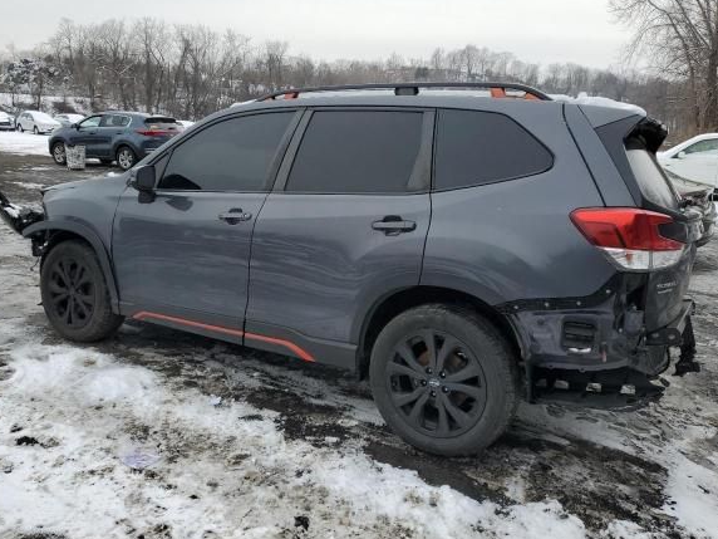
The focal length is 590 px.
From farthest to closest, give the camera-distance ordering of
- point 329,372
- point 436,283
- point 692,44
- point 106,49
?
point 106,49 → point 692,44 → point 329,372 → point 436,283

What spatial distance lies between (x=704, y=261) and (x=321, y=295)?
719cm

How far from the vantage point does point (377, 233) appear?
3010 mm

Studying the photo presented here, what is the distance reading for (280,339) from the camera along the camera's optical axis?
3.42 meters

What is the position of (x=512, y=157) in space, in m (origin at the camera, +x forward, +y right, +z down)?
(2.82, 0.74, -0.54)

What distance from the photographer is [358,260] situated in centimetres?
306

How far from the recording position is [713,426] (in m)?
3.52

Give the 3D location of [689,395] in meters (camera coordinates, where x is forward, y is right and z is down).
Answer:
(3.96, 2.24, 0.85)

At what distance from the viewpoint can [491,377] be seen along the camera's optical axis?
280 cm

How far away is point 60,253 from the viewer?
14.2 feet

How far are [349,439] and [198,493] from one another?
85 centimetres

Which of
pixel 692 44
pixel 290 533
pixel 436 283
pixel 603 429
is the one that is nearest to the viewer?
pixel 290 533

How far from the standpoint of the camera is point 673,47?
90.5ft

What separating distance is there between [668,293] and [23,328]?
14.6ft

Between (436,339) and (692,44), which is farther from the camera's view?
(692,44)

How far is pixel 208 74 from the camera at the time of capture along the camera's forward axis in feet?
239

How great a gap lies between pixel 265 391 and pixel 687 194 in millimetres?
6149

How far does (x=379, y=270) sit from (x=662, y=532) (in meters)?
1.71

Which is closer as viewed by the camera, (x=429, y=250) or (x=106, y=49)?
(x=429, y=250)

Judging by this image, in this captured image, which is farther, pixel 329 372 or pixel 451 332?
pixel 329 372

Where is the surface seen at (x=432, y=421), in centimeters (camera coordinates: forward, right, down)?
(307, 39, 79)

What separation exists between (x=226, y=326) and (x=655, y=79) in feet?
106

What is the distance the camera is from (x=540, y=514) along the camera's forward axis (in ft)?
8.57
